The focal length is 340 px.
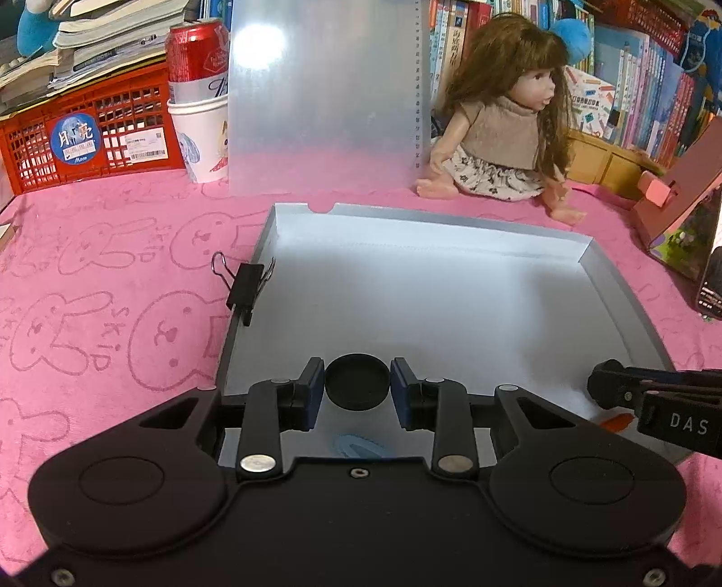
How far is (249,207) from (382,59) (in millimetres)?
222

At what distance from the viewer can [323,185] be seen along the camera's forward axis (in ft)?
1.14

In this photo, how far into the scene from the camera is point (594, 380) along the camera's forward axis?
0.581 feet

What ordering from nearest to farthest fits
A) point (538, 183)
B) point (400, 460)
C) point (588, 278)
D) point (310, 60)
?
point (400, 460) → point (588, 278) → point (310, 60) → point (538, 183)

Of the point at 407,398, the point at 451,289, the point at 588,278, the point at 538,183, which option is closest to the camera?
the point at 407,398

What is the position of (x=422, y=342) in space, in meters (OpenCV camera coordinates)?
(0.040, 0.037, 0.210)

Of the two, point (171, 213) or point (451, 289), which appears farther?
point (171, 213)

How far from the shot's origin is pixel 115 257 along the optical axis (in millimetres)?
245

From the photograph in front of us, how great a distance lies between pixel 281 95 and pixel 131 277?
0.23m

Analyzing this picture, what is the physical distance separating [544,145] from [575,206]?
0.12m

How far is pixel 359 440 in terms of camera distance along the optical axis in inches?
6.06

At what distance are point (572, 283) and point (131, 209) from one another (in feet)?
1.49

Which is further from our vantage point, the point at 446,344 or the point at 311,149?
the point at 311,149

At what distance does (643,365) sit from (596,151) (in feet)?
1.29

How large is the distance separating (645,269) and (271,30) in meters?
0.53

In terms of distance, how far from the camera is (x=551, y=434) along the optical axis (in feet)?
0.20

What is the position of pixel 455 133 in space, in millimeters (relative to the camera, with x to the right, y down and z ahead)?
(113, -177, 356)

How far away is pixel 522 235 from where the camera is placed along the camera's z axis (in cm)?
27.4

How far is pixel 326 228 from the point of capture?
10.50 inches

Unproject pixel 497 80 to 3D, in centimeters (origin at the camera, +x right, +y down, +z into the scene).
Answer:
(14.8, -21.9, 29.2)

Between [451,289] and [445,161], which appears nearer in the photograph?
[451,289]

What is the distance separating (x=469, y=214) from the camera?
342 mm

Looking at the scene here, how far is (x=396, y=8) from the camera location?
294mm
